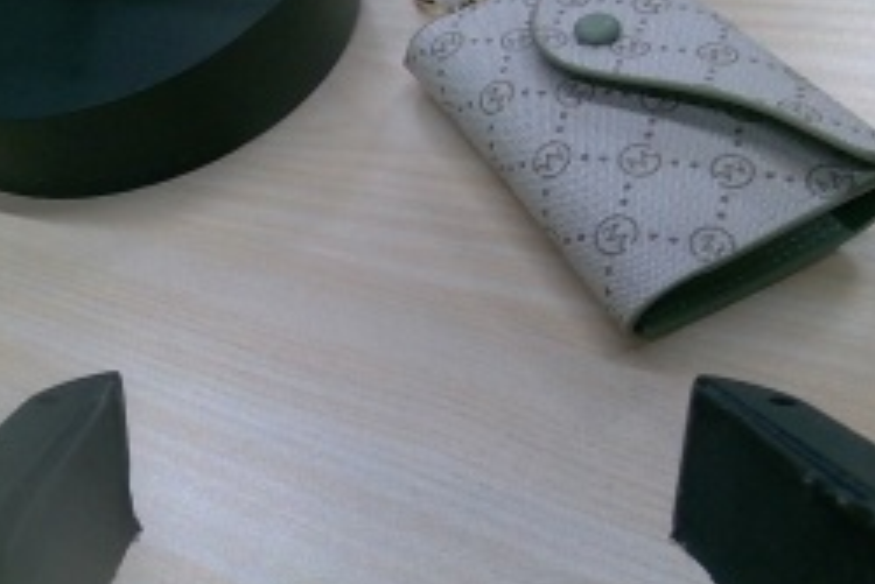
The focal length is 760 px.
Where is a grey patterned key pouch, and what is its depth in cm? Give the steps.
Location: (663, 124)
Edge pixels: (533, 211), (746, 36)
Span in the image = √((746 − 533)² + (211 − 36)²) = 276 px
Actual span ≈ 6.0 cm
Distance = focal length × actual span ÷ span in the image = 760 × 6.0 ÷ 276 = 16.5 cm
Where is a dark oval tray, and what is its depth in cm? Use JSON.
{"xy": [33, 138], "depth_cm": 19.8}
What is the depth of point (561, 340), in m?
0.163
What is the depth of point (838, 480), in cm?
7.0
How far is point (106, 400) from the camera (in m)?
0.089
